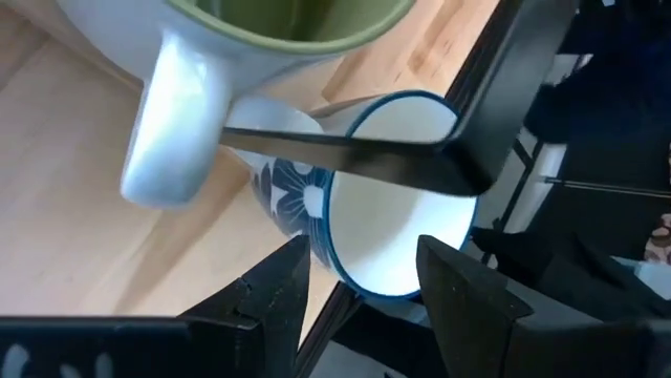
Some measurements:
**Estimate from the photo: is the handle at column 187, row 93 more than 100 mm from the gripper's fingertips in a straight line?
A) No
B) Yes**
A

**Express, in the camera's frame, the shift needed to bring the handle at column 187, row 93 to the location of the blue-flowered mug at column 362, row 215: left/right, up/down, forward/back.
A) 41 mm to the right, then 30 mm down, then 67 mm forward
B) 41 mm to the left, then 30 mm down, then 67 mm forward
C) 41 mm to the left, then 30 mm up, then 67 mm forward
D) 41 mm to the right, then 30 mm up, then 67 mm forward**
A

